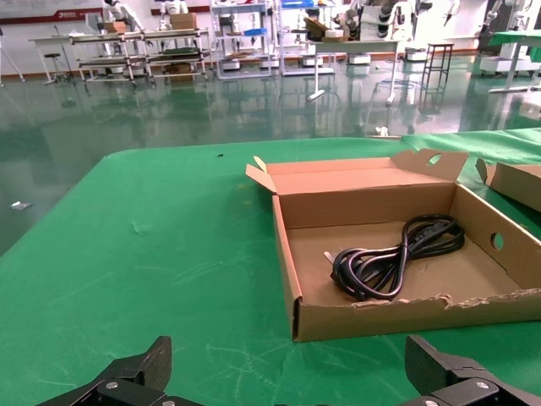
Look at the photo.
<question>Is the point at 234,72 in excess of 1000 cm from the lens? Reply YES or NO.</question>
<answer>NO</answer>
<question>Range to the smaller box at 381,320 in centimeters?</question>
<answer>~28 cm</answer>
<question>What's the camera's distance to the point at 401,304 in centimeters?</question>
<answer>~27 cm</answer>
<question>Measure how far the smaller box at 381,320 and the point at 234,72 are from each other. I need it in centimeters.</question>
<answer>~507 cm</answer>
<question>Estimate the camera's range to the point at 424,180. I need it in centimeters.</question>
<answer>~45 cm</answer>
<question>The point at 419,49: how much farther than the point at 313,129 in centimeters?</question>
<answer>~163 cm</answer>
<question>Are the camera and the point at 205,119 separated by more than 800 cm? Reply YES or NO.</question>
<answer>NO</answer>
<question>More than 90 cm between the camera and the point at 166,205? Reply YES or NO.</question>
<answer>NO</answer>
